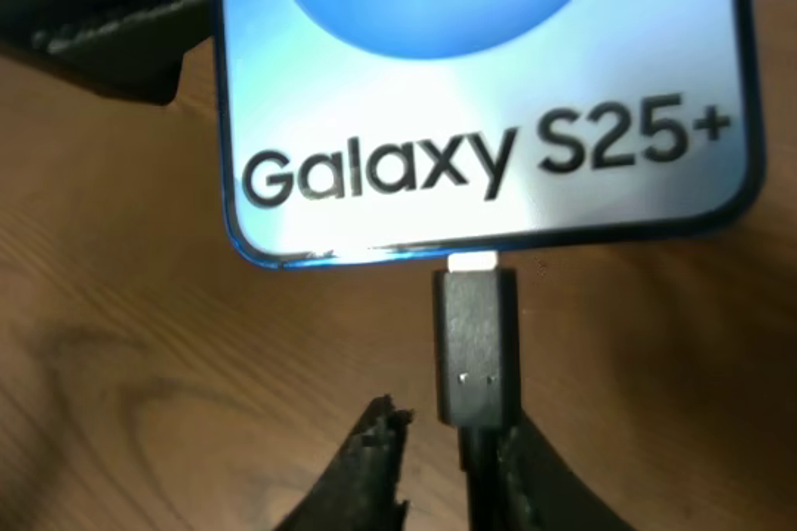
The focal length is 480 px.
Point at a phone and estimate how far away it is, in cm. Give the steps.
Location: (449, 126)
Endpoints: (222, 133), (762, 133)
Size in pixels = 762 − 222 = 540 px
True size ≈ 7.6 cm
Depth = focal length × true size / size in pixels = 480 × 7.6 / 540 = 6.8 cm
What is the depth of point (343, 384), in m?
0.296
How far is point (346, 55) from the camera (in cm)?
7.0
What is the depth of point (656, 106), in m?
0.065
